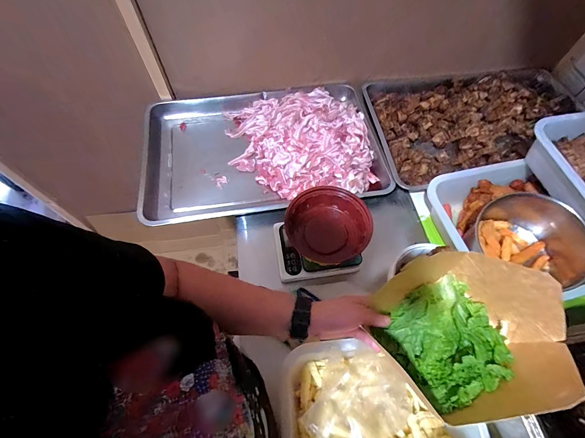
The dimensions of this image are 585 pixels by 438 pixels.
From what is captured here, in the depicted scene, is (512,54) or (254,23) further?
(512,54)

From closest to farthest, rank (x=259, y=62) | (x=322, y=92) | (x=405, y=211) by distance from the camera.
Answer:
1. (x=405, y=211)
2. (x=322, y=92)
3. (x=259, y=62)

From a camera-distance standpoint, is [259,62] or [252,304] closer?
[252,304]

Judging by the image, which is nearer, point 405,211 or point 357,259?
point 357,259

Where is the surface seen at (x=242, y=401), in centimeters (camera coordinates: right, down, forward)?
(-4.4, 16.1, 25.8)

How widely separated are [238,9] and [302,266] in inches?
22.88

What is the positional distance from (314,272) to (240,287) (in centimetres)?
24.2

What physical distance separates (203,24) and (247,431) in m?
0.762

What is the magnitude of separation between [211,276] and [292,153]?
433 millimetres

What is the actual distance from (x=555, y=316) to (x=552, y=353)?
45 mm

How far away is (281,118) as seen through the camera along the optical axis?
0.773m

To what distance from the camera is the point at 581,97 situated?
2.702 feet

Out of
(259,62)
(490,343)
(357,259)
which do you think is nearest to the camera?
(490,343)

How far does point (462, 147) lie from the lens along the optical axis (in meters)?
0.781

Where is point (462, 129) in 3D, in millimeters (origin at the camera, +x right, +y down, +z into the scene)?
(465, -245, 799)

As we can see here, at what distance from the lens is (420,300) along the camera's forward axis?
435mm

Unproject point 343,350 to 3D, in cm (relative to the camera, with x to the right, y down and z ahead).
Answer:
(8.2, 21.3, 47.4)

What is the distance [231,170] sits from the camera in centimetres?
76.3

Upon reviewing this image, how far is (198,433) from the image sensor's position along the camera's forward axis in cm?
21.3

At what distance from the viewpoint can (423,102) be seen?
0.840m

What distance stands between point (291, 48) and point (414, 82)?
38.7 centimetres

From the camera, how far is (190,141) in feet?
2.716

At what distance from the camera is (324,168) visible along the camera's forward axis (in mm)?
708
